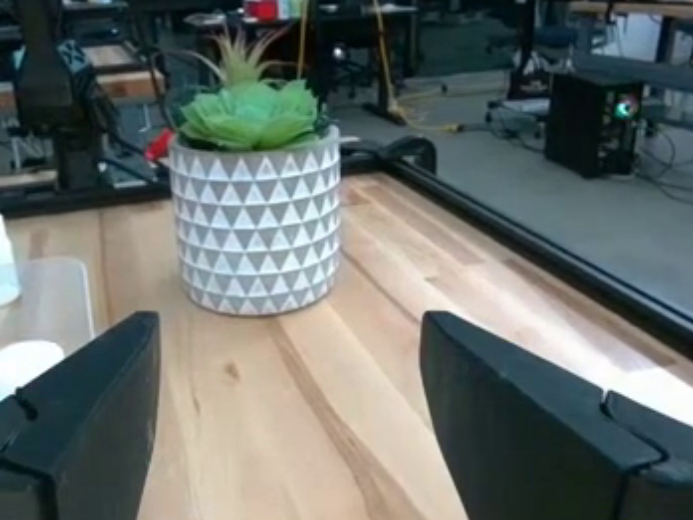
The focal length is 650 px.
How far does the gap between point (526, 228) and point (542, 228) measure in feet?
7.666

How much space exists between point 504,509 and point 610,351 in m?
0.398

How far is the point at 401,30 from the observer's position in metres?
4.360

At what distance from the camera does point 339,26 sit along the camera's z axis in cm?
361.5

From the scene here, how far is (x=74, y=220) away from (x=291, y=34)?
3.049 m

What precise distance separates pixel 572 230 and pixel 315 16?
1.753 m

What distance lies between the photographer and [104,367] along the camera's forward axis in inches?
3.08

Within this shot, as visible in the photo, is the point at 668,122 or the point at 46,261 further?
the point at 668,122

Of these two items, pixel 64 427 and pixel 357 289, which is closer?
pixel 64 427

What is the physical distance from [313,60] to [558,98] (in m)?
1.305

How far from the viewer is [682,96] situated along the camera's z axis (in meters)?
3.565

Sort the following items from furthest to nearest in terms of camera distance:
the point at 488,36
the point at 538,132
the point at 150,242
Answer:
the point at 488,36
the point at 538,132
the point at 150,242

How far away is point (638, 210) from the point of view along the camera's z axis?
3072 millimetres

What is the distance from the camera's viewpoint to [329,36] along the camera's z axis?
142.06 inches

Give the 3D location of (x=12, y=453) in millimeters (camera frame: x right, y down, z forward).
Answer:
(-31, 18, 57)

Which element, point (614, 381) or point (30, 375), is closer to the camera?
point (30, 375)

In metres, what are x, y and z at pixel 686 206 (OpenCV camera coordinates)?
(1.466, -0.241, 3.094)

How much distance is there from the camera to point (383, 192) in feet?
2.475

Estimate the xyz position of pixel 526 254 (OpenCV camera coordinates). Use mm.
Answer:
(153, -6, 597)

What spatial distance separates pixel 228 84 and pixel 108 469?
44.9 cm

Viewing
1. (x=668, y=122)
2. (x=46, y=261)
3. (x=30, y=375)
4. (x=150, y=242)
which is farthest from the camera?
(x=668, y=122)

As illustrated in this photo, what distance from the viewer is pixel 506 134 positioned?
4181mm

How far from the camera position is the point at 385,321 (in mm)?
483
